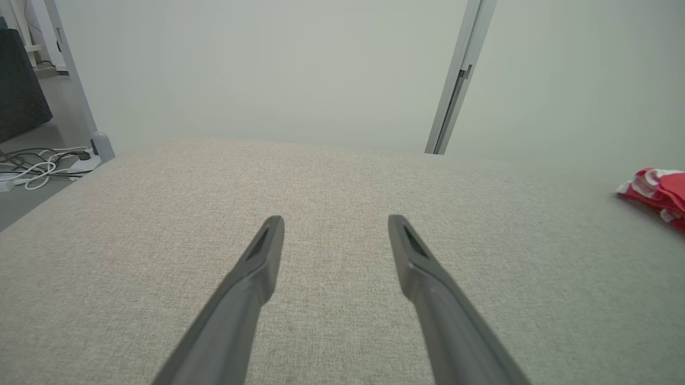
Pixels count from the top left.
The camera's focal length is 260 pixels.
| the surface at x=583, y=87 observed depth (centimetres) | 71 |
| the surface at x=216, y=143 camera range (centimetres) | 45 |
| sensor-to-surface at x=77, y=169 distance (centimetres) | 102 |
